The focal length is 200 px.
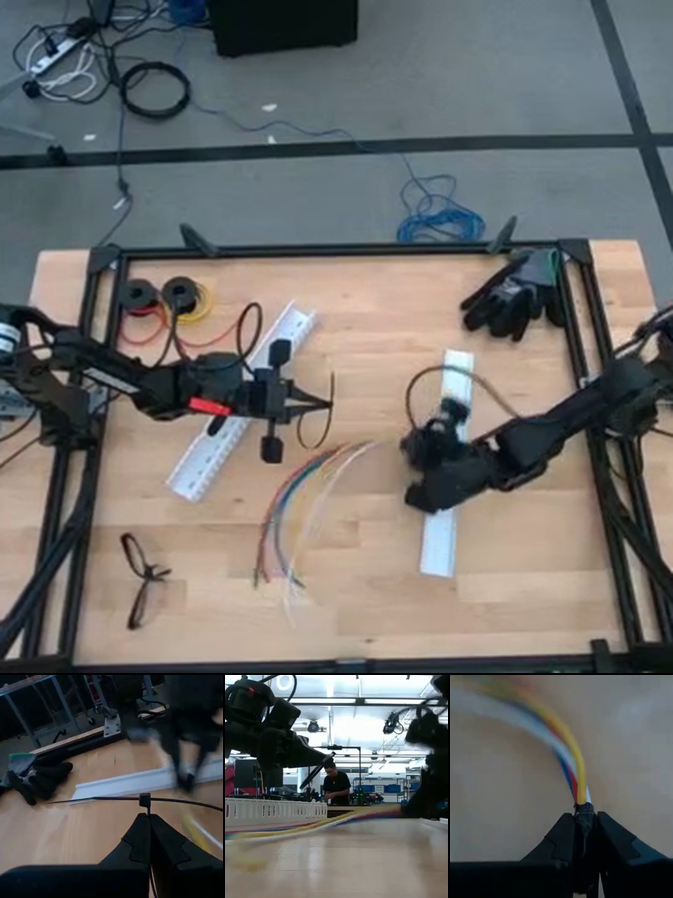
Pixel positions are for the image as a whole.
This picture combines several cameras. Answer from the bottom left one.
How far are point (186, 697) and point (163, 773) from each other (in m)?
0.152

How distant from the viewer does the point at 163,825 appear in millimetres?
87

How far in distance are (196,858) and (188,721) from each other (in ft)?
0.655

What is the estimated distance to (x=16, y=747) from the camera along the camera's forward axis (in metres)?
3.881

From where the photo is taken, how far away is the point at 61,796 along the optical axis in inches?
16.21

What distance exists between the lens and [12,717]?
13.207 ft

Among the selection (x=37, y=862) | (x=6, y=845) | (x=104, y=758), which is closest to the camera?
(x=37, y=862)

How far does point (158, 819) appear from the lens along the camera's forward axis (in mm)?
97

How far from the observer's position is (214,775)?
0.290m

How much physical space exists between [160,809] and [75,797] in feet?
0.558

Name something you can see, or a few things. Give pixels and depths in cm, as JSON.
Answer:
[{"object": "ziptie", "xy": [213, 807], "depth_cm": 24.6}]

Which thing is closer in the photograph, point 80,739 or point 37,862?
point 37,862

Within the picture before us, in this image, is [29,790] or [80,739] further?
[80,739]

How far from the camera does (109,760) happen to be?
465mm

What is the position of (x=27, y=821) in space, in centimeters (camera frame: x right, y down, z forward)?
(-15.1, 6.4, 38.1)

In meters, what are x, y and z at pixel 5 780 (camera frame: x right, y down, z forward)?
(-0.260, -0.014, 0.525)

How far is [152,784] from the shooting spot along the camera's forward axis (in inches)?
12.91

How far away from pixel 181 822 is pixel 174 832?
0.182 meters
